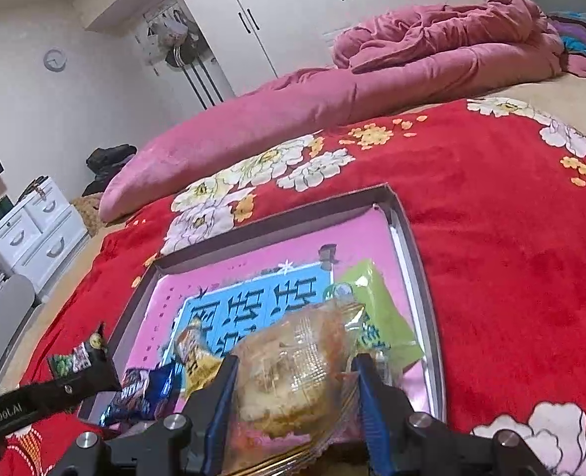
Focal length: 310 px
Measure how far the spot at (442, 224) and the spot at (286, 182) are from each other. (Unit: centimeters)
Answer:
It's about 21.2cm.
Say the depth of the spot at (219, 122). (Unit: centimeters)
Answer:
Roughly 68.0cm.
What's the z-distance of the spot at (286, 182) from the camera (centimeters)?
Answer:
The camera is 39.4cm from the spot at (286, 182).
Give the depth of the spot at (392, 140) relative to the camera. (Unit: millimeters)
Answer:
Maybe 407mm.
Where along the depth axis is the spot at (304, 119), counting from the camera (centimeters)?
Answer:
I'd estimate 59.6cm.
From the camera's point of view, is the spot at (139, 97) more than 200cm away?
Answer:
Yes
